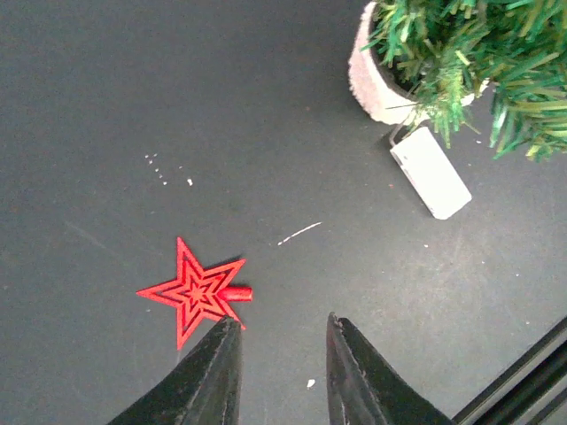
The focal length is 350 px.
Tell me how far into the scene the spot at (513,324) sits, measured from the camera. In mm, please. Digits only.
Answer: 322
Which is closer: the spot at (392,230), the spot at (219,408)?
Answer: spot at (219,408)
Depth estimate for the spot at (395,178), please. In mm, please. Digits only.
Answer: 312
How far does the camera sit from the spot at (217,302), in mm? Digits only.
Answer: 293
If you stretched a string from the spot at (16,332) straight to the spot at (392,230), how long would it be, in mm? Digits only.
Answer: 326
